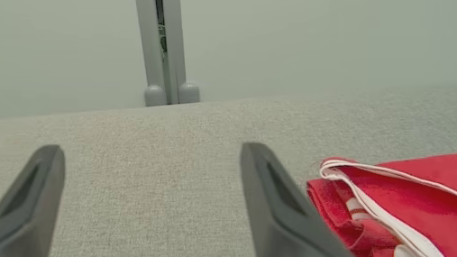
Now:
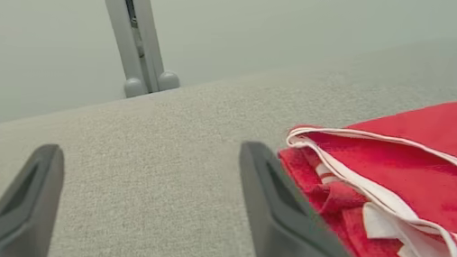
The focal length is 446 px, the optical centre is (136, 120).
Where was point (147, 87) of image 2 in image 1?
[167, 95]
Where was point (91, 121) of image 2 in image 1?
[116, 126]
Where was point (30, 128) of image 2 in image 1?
[51, 126]
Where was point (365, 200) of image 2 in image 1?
[397, 242]
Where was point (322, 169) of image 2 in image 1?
[353, 205]
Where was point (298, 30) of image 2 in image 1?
[325, 55]
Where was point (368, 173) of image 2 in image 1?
[401, 215]
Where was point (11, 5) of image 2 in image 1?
[42, 0]
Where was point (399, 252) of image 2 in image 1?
out of view
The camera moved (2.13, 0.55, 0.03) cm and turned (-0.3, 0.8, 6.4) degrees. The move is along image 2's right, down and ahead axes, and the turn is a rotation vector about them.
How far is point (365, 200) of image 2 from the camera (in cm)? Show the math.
In image 1: (397, 242)
Lens distortion: small
With the camera's turn undone = (397, 242) rotated by (0.3, -0.8, -6.4) degrees = (400, 209)
Disparity in x = 400 − 365 = 35 px
Pixels from centre = 400 − 136 = 264 px
Depth = (focal length × move right − pixels from centre × move ahead) / disparity = (446 × 2.13 − 264 × 0.03) / 35 = (949.98 − 7.92) / 35 = 942.06 / 35 = 26.9 cm
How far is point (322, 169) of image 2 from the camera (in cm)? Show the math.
In image 1: (353, 205)
Lens distortion: small
With the camera's turn undone = (353, 205) rotated by (0.3, -0.8, -6.4) degrees = (353, 178)
Disparity in x = 353 − 322 = 31 px
Pixels from centre = 353 − 136 = 217 px
Depth = (focal length × move right − pixels from centre × move ahead) / disparity = (446 × 2.13 − 217 × 0.03) / 31 = (949.98 − 6.51) / 31 = 943.47 / 31 = 30.4 cm
